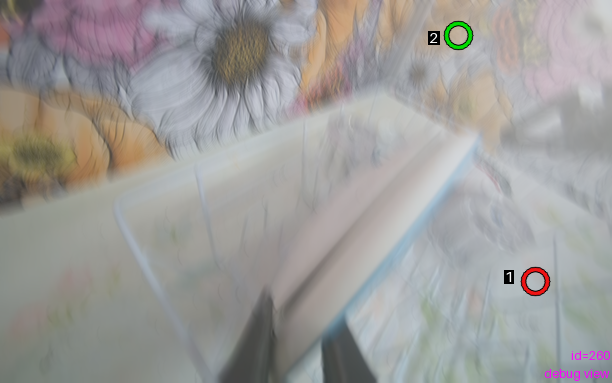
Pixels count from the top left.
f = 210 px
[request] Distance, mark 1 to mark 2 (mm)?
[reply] About 584 mm.
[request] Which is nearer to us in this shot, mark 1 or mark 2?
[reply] That's mark 1.
